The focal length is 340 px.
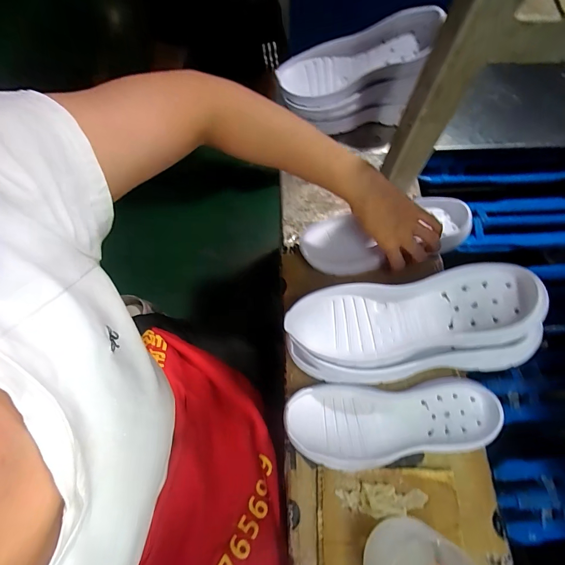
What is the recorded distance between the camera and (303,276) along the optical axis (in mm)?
507

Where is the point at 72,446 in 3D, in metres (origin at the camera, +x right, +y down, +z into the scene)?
(-0.126, 0.099, 0.205)

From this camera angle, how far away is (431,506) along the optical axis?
397 mm

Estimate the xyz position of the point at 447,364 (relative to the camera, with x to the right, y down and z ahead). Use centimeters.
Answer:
(18.1, 9.0, 37.4)

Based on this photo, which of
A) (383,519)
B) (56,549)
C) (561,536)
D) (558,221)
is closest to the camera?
(56,549)

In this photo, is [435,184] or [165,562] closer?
[165,562]

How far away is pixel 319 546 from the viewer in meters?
0.39

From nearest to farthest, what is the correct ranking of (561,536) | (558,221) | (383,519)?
(383,519) < (561,536) < (558,221)

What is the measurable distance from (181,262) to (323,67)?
990 millimetres

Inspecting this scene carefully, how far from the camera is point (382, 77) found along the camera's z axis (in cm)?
52.1

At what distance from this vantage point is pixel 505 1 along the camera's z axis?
261mm

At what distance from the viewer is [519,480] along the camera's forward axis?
45.0 centimetres

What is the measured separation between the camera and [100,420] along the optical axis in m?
0.23

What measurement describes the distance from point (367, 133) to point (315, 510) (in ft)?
1.93

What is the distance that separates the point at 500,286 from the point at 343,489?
0.29 m

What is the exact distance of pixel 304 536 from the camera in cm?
39.1

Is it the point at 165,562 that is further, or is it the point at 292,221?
the point at 292,221

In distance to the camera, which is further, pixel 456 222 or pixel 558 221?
pixel 558 221

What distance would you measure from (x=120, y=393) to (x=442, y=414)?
0.38 metres

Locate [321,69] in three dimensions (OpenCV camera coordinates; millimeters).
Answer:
(65, -361, 576)

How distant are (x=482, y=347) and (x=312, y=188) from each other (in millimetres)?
356

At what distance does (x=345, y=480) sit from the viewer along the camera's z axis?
1.317 ft

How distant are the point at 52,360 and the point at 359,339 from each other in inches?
11.96
